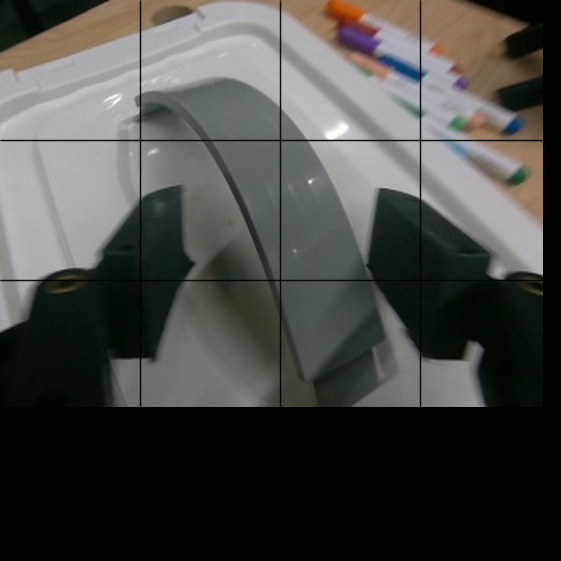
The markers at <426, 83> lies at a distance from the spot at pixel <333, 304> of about 30.6 centimeters.
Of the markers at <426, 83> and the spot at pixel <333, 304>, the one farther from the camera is the markers at <426, 83>.
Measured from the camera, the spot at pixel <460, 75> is 35.4 centimeters away.
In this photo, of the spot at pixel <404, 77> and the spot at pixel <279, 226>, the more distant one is the spot at pixel <404, 77>.
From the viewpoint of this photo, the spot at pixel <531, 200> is 29.2 centimeters away.
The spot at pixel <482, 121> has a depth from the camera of 32.4 centimeters.
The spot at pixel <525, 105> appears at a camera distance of 32.7 centimeters.
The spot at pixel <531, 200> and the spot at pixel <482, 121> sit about 7.7 centimeters from each other.
